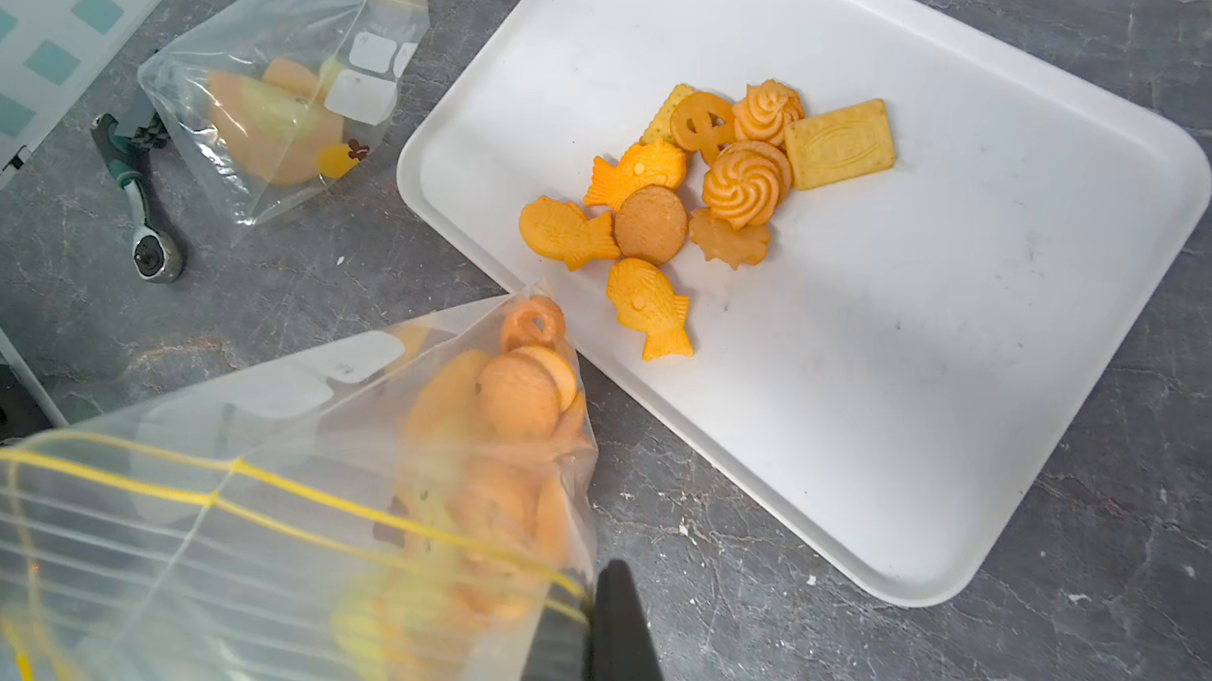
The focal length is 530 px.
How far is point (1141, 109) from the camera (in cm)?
27.7
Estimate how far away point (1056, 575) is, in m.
0.25
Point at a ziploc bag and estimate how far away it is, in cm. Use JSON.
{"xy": [272, 91], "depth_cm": 31.2}
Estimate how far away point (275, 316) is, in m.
0.36
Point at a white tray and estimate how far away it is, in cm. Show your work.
Pixel: (882, 387)
Endpoints: (501, 27), (1084, 398)
Span in the image = sqrt((1084 - 501)^2 + (398 - 27)^2) = 691 px
True span: about 38.7 cm
Distance from the camera = focal length * true span / span in the image = 530 * 38.7 / 691 = 29.7 cm
